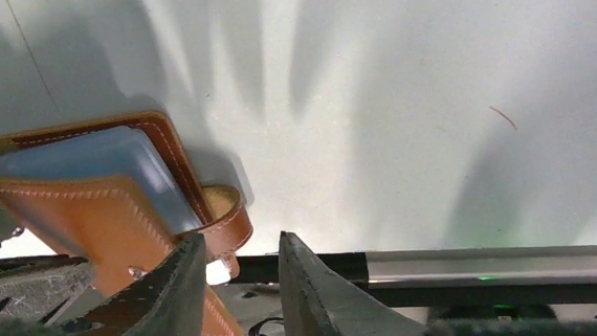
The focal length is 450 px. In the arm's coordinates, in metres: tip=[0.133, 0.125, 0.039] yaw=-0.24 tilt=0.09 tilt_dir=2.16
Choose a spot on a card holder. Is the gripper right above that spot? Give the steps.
Card holder: at (90, 216)
Going straight down, the gripper lands at: (247, 172)
Offset right in the image ~ -0.049 m
Offset up in the image ~ 0.010 m (measured in the arm's xy plane; from this camera angle, the point appears below the landing spot)
Image right, in the arm's axes = (cos(yaw), sin(yaw)) = (cos(-0.24), sin(-0.24)) = (0.971, -0.238)
Image up, in the arm's axes = (-sin(yaw), cos(yaw)) = (0.238, 0.971)
Move = offset right * image right + offset up * image up = -0.049 * (0.971, -0.238) + 0.010 * (0.238, 0.971) = (-0.045, 0.021) m
Goal = tip + move = (0.133, 0.125) + (-0.045, 0.021) = (0.088, 0.146) m
Length of the move = sqrt((-0.045)**2 + 0.021**2) = 0.050 m
Lined up (within 0.02 m)? 0.050 >= 0.02, so no
